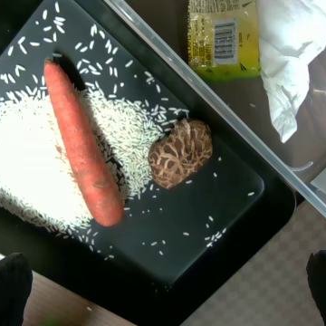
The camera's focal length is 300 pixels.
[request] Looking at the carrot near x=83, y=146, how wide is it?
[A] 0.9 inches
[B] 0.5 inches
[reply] A
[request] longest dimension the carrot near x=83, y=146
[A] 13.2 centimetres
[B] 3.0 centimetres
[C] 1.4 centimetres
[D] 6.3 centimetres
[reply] A
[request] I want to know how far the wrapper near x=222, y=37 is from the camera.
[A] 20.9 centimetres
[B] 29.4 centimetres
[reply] A
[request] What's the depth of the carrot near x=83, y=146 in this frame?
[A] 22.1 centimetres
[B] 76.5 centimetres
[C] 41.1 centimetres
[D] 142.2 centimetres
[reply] A
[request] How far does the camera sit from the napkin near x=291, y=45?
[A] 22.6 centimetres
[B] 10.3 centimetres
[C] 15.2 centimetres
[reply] A
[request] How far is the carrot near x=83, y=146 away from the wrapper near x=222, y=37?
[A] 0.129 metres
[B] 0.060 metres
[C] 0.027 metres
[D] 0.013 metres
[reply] A
